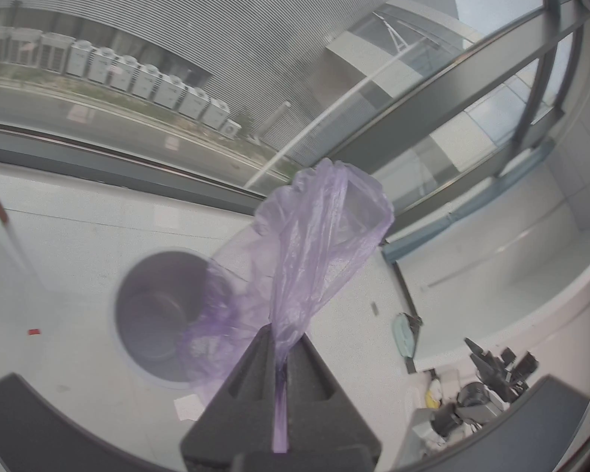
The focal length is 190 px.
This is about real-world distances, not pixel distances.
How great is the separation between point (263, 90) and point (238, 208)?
1.537ft

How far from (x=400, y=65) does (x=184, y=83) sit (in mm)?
664

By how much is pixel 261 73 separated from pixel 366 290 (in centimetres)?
157.0

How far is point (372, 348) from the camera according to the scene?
46.55 inches

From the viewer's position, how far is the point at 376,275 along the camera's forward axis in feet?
6.394

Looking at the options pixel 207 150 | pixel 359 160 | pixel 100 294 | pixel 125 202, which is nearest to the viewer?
pixel 100 294

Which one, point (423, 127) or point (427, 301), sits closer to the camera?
point (423, 127)

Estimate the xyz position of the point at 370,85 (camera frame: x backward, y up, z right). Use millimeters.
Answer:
(-522, 491, 261)

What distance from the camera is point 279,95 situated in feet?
1.555

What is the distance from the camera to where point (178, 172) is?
0.576 m

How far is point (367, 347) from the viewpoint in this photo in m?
1.143

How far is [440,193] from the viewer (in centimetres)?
164.4

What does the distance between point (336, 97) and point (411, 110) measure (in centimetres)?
29.9

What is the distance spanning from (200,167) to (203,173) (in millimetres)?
35

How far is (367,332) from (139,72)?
163.4 cm

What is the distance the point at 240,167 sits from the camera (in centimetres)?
68.7

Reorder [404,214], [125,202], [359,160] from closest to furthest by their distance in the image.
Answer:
[125,202] < [359,160] < [404,214]

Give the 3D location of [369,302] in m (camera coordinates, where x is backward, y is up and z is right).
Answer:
(-1.488, -0.531, 0.605)

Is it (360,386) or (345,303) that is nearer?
(360,386)

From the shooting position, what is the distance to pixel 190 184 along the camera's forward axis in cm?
60.3

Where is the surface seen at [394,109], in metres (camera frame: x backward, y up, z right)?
(-0.614, 0.471, 0.387)

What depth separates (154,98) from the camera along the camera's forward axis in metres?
0.340

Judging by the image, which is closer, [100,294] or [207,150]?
[100,294]
